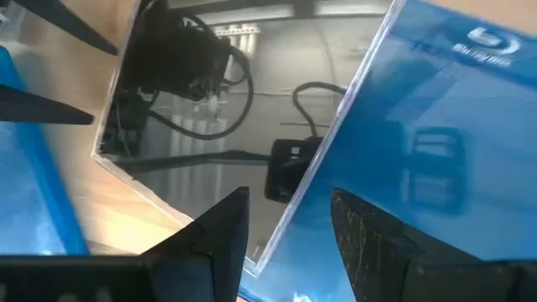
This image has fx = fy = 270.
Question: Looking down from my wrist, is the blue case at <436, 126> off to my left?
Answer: nope

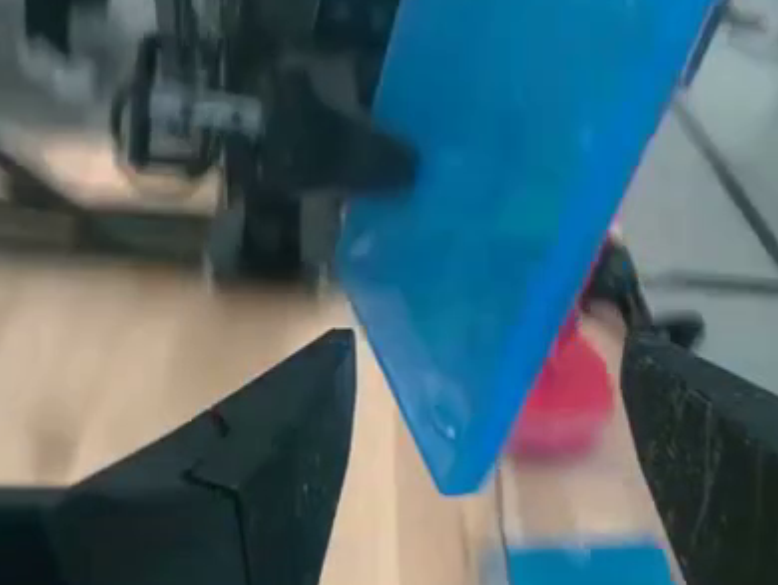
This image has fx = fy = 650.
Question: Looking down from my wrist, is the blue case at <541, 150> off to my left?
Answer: nope

